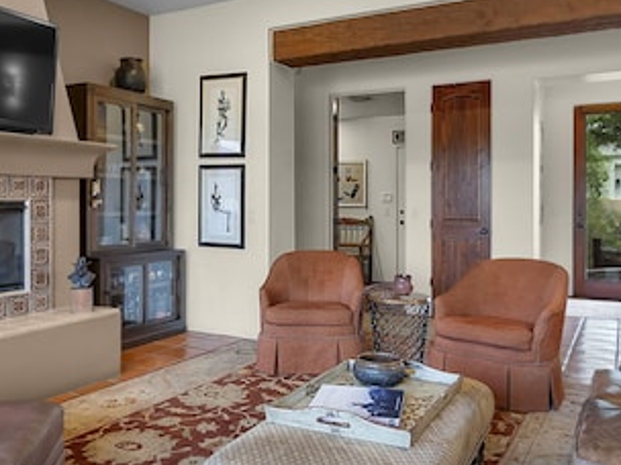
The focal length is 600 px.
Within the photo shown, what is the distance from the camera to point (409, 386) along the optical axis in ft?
7.70

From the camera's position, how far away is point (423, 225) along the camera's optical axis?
629cm

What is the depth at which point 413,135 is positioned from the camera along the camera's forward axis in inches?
248

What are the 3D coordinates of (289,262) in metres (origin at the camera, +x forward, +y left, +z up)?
(4.41, 0.16, -0.21)

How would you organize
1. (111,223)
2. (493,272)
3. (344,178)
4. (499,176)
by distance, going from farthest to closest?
(344,178)
(499,176)
(111,223)
(493,272)

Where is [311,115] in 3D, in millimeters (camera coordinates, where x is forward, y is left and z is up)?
(6673, -3, 1319)

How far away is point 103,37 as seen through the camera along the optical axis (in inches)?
193

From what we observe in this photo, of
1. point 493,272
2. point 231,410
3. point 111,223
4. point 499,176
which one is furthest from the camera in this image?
point 499,176

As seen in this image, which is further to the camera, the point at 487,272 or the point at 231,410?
the point at 487,272

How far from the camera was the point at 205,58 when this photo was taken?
513 cm

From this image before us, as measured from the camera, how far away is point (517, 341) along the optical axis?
331 cm

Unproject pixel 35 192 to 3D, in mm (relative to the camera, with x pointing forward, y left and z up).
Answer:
(3886, 1811, 265)

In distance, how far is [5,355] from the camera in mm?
3275

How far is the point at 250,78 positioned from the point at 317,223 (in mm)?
2208

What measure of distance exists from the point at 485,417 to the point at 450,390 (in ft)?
0.65

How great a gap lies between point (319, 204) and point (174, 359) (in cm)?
285

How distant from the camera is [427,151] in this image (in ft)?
20.5

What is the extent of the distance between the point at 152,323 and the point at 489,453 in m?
3.06

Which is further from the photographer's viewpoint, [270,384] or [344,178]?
[344,178]

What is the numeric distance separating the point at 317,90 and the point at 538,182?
2.50 metres

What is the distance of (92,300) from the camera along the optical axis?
4325 millimetres

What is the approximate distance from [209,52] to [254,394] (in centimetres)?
301

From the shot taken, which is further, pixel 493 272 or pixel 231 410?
pixel 493 272
